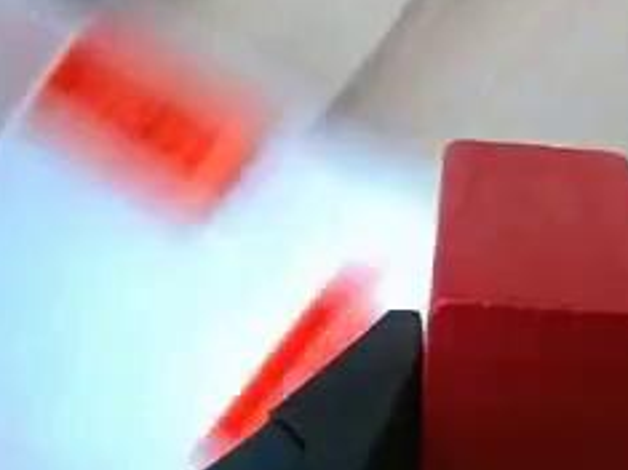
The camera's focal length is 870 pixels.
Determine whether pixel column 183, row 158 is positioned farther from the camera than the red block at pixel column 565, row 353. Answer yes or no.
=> Yes
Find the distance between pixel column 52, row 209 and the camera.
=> Approx. 31.5 centimeters
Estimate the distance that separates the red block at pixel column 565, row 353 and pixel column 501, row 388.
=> Approx. 0.7 centimeters
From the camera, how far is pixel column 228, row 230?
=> Approx. 29.7 centimeters
